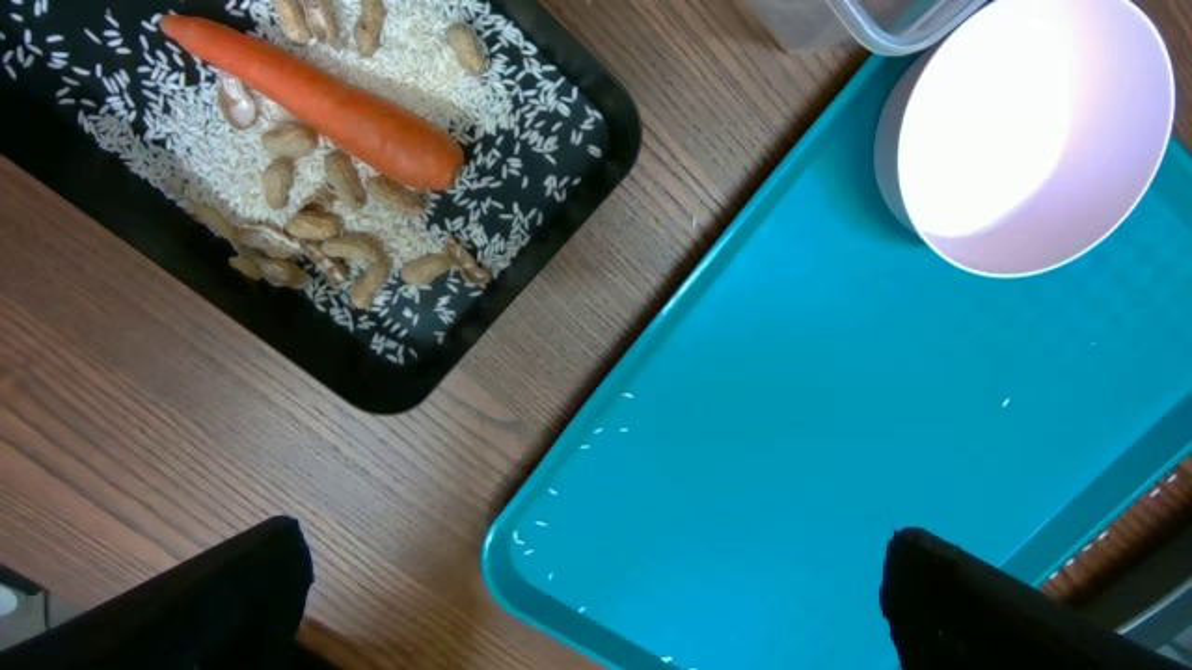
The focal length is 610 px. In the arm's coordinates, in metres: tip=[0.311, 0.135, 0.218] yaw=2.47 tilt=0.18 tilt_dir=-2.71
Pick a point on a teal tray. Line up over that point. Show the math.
Teal tray: at (853, 393)
Spot straight below the gripper: (560, 275)
Gap right in the picture ≈ 0.163 m
Gap up in the picture ≈ -0.067 m
Picture right, in the arm's axes = (cos(yaw), sin(yaw)) = (cos(2.47), sin(2.47)) = (-0.783, 0.622)
Picture up, in the arm's axes = (-sin(yaw), cos(yaw)) = (-0.622, -0.783)
Move = gap right × picture right + gap up × picture up = 0.163 × (-0.783, 0.622) + (-0.067) × (-0.622, -0.783) = (-0.086, 0.154) m
New position = tip + move = (0.311, 0.135) + (-0.086, 0.154) = (0.225, 0.289) m
Distance to move = √((-0.086)² + 0.154²) = 0.176 m
Already lined up (within 0.02 m)? 0.176 ≥ 0.02, so no
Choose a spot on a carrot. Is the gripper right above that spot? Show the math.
Carrot: at (375, 129)
Spot straight below the gripper: (560, 275)
Gap right in the picture ≈ -0.078 m
Gap up in the picture ≈ 0.069 m
Picture right, in the arm's axes = (cos(yaw), sin(yaw)) = (cos(2.47), sin(2.47)) = (-0.783, 0.622)
Picture up, in the arm's axes = (-sin(yaw), cos(yaw)) = (-0.622, -0.783)
Move = gap right × picture right + gap up × picture up = -0.078 × (-0.783, 0.622) + 0.069 × (-0.622, -0.783) = (0.018, -0.103) m
New position = tip + move = (0.311, 0.135) + (0.018, -0.103) = (0.329, 0.032) m
Distance to move = √(0.018² + (-0.103)²) = 0.105 m
Lined up (within 0.02 m)? 0.105 ≥ 0.02, so no
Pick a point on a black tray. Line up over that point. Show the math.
Black tray: at (47, 146)
Spot straight below the gripper: (560, 275)
Gap right in the picture ≈ -0.222 m
Gap up in the picture ≈ 0.062 m
Picture right, in the arm's axes = (cos(yaw), sin(yaw)) = (cos(2.47), sin(2.47)) = (-0.783, 0.622)
Picture up, in the arm's axes = (-sin(yaw), cos(yaw)) = (-0.622, -0.783)
Move = gap right × picture right + gap up × picture up = -0.222 × (-0.783, 0.622) + 0.062 × (-0.622, -0.783) = (0.135, -0.187) m
New position = tip + move = (0.311, 0.135) + (0.135, -0.187) = (0.446, -0.052) m
Distance to move = √(0.135² + (-0.187)²) = 0.231 m
Already lined up (within 0.02 m)? 0.231 ≥ 0.02, so no
